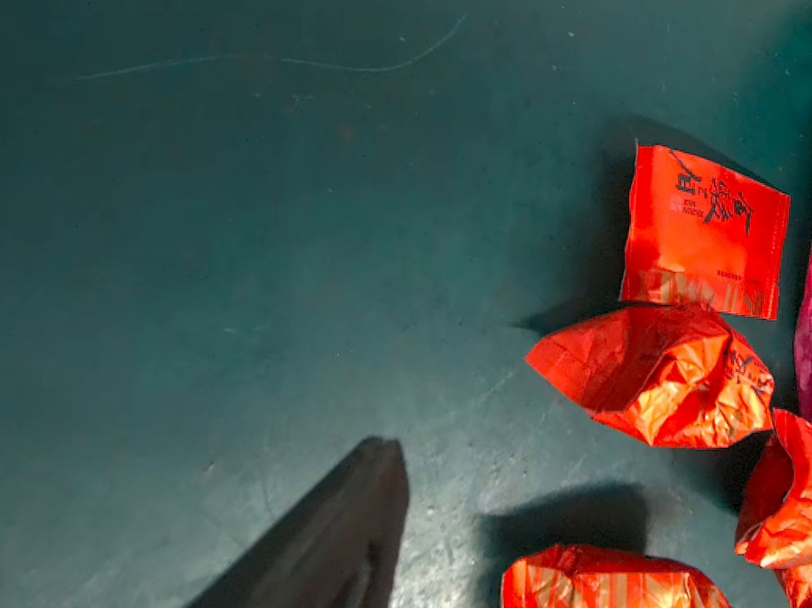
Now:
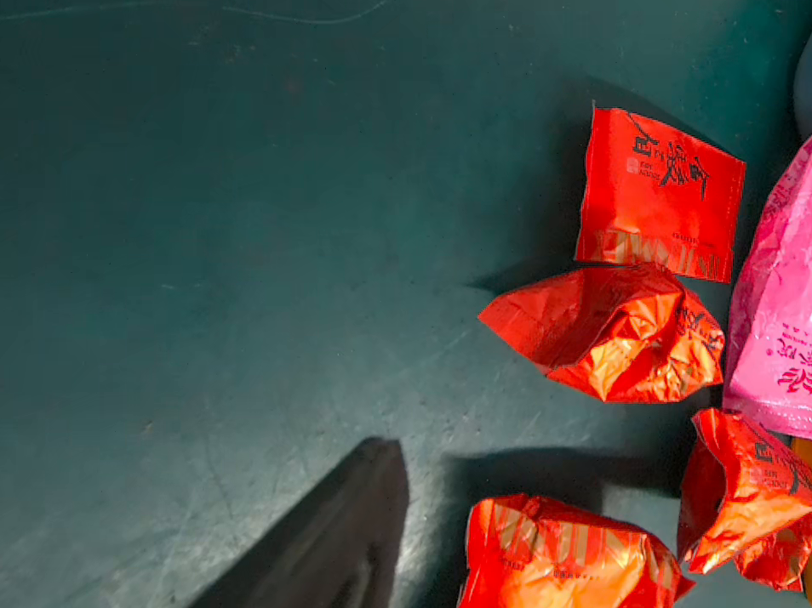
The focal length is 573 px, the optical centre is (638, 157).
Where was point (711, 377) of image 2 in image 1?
[761, 423]
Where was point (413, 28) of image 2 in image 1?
[460, 72]
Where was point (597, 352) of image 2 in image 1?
[644, 396]
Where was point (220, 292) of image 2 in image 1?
[278, 335]
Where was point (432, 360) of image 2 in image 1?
[479, 401]
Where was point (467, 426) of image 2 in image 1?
[514, 468]
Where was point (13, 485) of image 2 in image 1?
[86, 524]
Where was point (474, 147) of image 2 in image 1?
[519, 187]
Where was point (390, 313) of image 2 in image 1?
[438, 354]
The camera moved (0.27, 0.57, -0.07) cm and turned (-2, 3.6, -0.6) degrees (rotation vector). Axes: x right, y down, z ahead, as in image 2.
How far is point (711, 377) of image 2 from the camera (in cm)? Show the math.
In image 1: (761, 423)
Lens distortion: small, but non-square pixels can throw off triangulation
Depth ≈ 19.0 cm
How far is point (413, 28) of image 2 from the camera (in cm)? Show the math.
In image 1: (460, 72)
Lens distortion: small, but non-square pixels can throw off triangulation
Depth ≈ 19.6 cm
